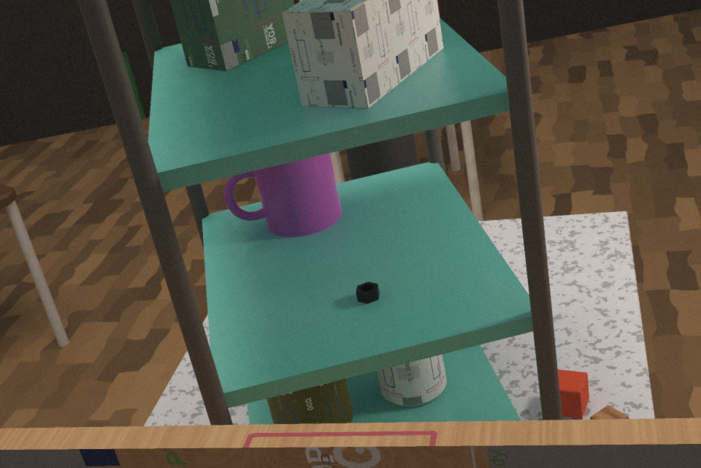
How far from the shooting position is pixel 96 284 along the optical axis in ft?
9.222

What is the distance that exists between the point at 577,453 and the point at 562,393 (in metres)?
0.490

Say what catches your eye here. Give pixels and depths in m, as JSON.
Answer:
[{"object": "cube", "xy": [573, 393], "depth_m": 0.962}, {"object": "nut", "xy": [367, 292], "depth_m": 0.839}]

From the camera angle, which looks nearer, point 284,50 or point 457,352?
point 284,50

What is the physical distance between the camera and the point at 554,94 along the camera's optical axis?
11.503 feet

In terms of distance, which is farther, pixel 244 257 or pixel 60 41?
pixel 60 41

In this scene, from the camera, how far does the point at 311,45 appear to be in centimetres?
70.6

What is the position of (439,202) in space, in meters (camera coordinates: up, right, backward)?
(0.033, 0.095, -0.995)

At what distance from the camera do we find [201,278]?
2727 mm

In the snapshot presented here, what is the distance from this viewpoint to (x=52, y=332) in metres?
2.604

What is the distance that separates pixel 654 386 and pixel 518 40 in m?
1.458

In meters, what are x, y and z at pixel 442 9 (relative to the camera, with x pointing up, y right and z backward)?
(0.959, 0.396, -4.013)

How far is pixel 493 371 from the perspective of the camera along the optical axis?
1.047 m

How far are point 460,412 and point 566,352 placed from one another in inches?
6.51

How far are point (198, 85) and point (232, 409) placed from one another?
1.394ft

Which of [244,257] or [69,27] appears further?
[69,27]

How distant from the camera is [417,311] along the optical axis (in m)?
0.817

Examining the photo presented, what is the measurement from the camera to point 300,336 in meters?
0.815
